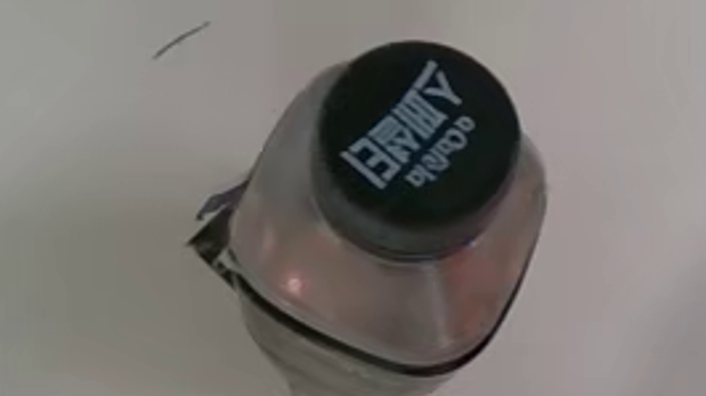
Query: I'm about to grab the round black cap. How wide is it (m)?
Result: 0.036
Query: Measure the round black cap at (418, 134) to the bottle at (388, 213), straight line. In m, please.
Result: 0.016
